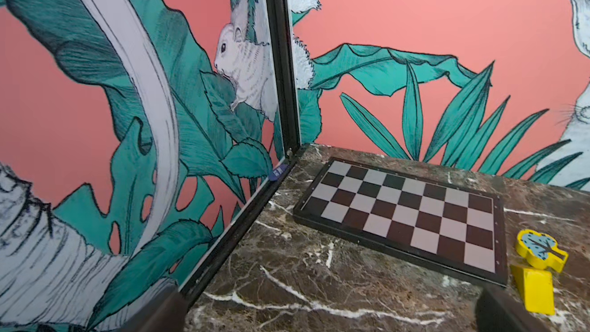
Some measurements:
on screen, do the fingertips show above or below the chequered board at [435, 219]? below
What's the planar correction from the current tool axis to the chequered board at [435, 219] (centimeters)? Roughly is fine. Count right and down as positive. (15, 20)
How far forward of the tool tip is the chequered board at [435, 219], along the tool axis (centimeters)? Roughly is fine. 26
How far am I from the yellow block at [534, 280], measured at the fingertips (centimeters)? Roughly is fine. 36
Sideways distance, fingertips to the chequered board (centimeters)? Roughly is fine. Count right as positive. 15
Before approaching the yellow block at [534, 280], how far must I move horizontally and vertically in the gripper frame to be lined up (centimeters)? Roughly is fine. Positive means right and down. (23, 21)
